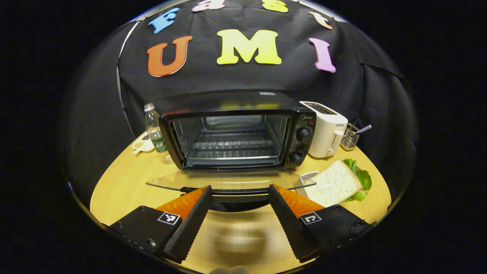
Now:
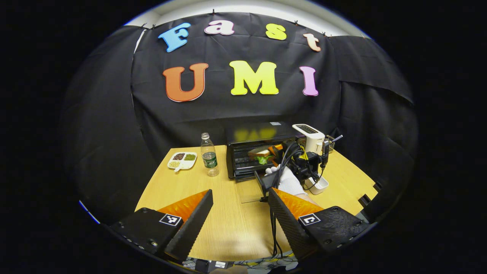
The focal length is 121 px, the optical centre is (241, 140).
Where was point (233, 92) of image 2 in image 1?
[219, 61]
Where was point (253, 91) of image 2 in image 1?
[246, 59]
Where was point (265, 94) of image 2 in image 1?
[263, 64]
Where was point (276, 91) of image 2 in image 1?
[278, 61]
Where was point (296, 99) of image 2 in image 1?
[306, 72]
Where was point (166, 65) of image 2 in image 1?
[151, 44]
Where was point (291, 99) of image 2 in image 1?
[299, 71]
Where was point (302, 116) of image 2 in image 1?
[315, 95]
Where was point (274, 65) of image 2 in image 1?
[274, 33]
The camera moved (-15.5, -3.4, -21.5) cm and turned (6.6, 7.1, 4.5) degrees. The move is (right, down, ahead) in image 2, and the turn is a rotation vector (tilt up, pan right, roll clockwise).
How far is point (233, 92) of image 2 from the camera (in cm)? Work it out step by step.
Match in image 1: (219, 61)
Lens distortion: too large to triangulate
Depth by eye ≈ 74.3 cm
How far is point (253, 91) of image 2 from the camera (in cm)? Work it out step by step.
Match in image 1: (246, 59)
Lens distortion: too large to triangulate
Depth by eye ≈ 77.0 cm
